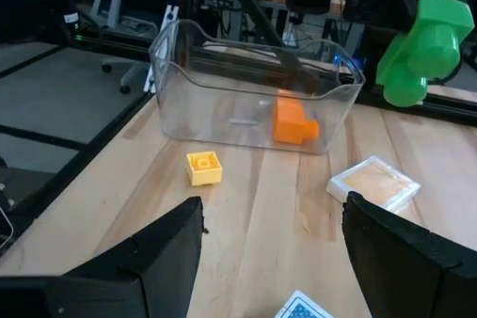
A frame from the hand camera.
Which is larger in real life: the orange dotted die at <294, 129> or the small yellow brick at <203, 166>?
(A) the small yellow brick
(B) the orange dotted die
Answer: B
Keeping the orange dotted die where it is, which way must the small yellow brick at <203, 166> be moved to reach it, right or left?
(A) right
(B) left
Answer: A
